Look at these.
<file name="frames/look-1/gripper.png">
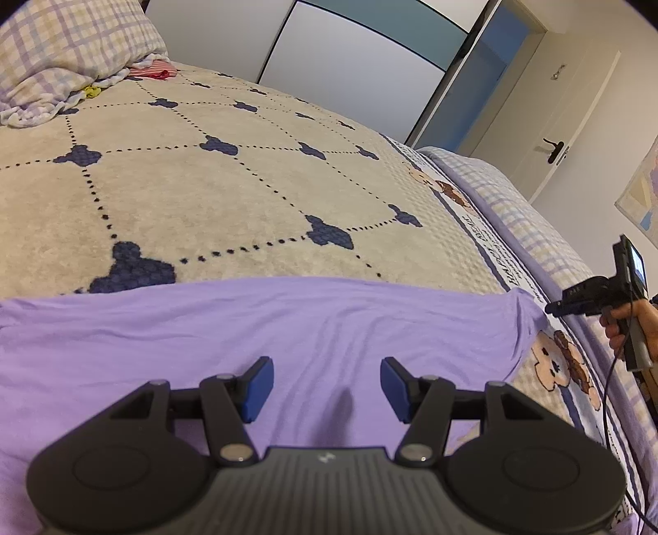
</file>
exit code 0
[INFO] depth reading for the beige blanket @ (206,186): 11.8 in
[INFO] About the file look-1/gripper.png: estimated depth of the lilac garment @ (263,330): 7.7 in
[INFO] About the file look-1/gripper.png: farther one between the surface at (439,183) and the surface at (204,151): the surface at (439,183)
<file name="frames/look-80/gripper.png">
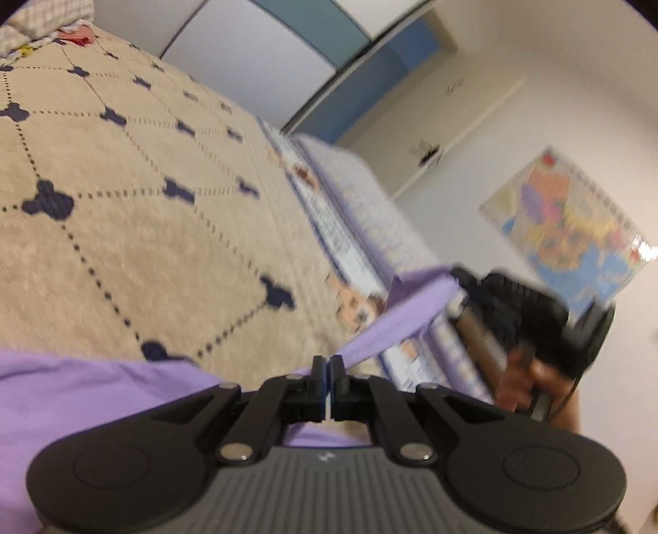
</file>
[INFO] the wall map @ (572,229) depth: 54.9 in
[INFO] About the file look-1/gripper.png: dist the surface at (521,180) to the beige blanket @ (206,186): 84.9 in
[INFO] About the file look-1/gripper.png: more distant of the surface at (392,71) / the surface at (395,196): the surface at (392,71)
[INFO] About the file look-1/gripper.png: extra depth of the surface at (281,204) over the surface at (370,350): 4.5 in
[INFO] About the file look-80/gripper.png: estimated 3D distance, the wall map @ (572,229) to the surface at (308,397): 79.2 in
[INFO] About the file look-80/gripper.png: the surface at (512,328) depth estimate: 11.2 in
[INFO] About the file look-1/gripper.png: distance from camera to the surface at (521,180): 67.9 in
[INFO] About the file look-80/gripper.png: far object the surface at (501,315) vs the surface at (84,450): the surface at (501,315)
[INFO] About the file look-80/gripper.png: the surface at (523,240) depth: 63.1 in
